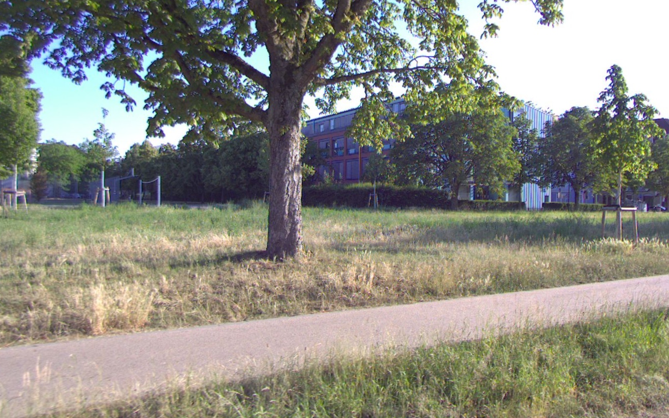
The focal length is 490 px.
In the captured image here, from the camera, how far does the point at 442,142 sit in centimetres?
3980

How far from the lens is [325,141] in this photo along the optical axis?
6069cm

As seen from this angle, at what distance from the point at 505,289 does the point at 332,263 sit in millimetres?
2517

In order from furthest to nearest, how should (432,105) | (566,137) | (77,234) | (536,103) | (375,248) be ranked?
(536,103)
(566,137)
(432,105)
(77,234)
(375,248)

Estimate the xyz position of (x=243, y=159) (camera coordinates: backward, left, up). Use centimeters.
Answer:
(-5550, 1007, 530)

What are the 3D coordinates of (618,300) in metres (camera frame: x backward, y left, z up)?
(-5.88, -3.44, -1.07)

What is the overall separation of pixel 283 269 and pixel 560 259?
536 centimetres

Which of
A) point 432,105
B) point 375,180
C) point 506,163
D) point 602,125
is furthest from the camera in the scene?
point 375,180

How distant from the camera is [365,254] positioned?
7.84 metres

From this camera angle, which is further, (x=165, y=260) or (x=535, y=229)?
(x=535, y=229)

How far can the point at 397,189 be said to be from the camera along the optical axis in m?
46.9

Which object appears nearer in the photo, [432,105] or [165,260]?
[165,260]

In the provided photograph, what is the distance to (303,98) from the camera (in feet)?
39.5

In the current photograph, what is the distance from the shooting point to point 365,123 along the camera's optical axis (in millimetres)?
12195

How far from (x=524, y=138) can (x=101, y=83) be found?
138 ft

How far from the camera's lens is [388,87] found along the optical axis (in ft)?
32.5

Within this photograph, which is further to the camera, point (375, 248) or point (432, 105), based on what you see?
point (432, 105)

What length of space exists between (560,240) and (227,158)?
46.9 meters

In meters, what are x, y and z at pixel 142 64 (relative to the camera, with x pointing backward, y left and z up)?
(-9.27, 3.54, 2.57)

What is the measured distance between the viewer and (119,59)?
8913 millimetres

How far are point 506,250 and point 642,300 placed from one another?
3442mm

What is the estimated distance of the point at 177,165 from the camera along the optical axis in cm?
7580

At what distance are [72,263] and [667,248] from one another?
12.0 meters
